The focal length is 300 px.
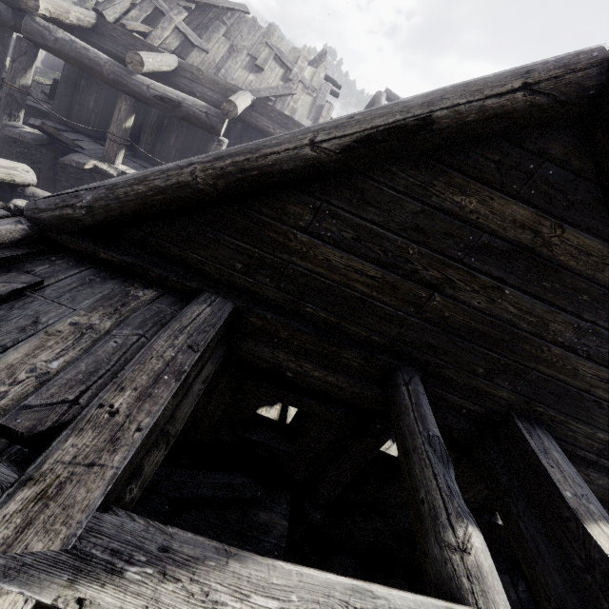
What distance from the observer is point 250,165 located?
265cm

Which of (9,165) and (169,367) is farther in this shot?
(9,165)

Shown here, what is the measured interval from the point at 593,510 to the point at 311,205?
3.80 meters

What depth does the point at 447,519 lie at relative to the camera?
2002 mm

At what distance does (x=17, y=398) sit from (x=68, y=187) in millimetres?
11019

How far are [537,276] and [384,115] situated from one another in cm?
215

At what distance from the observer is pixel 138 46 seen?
28.5 feet

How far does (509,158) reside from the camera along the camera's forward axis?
104 inches

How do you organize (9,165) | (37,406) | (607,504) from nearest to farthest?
(37,406)
(607,504)
(9,165)

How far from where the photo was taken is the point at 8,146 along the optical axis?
751cm

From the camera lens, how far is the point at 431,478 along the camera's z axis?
2260 millimetres

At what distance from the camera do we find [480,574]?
1.73 meters

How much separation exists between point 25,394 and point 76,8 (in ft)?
34.9

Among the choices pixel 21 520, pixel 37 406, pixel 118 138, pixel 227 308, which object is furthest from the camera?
pixel 118 138

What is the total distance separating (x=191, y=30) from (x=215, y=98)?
314 cm

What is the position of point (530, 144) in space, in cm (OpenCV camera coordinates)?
(191, -136, 258)

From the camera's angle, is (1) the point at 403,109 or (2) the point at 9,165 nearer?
(1) the point at 403,109

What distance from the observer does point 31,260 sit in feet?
9.77

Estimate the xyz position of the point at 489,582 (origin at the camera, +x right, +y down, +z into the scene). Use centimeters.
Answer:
(104, 156, 171)

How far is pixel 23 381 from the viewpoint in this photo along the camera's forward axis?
1934 millimetres

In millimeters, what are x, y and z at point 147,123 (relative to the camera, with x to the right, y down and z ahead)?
(-4824, -5553, 9328)

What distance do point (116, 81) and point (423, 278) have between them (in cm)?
851

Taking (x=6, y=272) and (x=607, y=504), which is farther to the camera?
(x=607, y=504)
